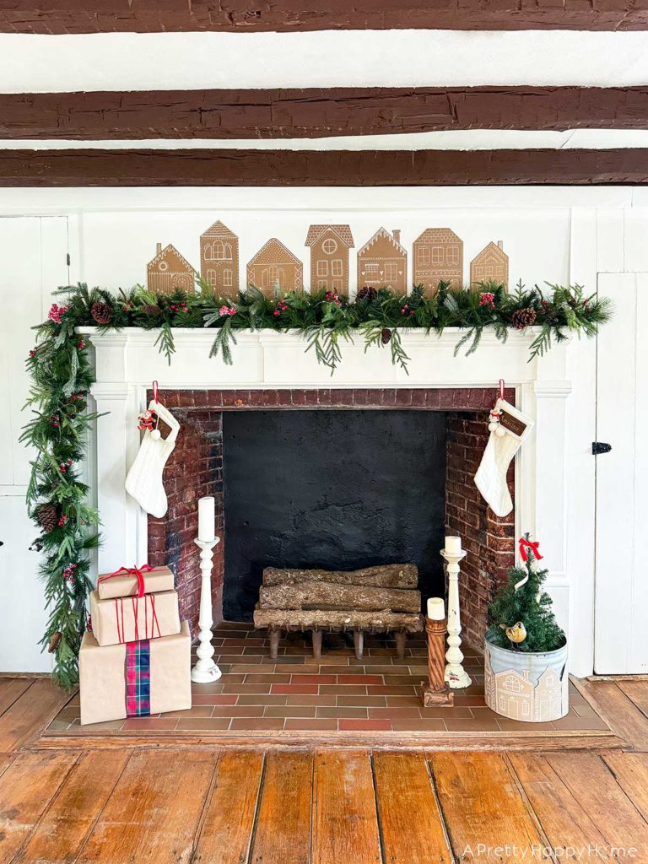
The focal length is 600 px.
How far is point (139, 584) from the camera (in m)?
2.709
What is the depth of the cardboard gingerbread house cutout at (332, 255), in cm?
301.6
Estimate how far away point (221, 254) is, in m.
3.021
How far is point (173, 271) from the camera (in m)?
3.029
